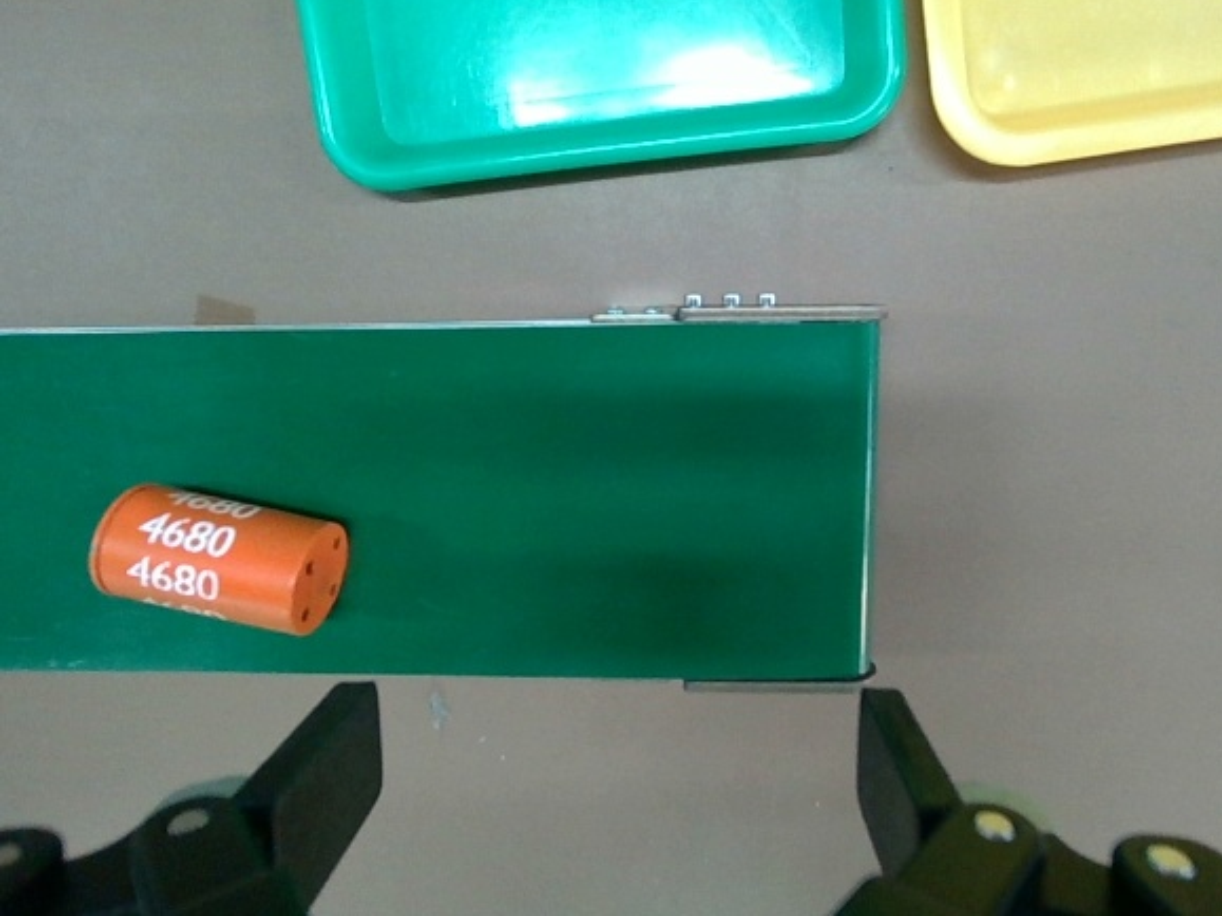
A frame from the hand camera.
How wide is the orange cylinder at <220, 560>, for grasping purposes? Answer in a sentence.
Answer:
In reality, the orange cylinder at <220, 560> is 44 millimetres wide.
How far is the conveyor belt at <570, 497> from me, looking through this camera? Answer in a sentence.
Answer:
The distance between the lens and the conveyor belt at <570, 497> is 330 millimetres.
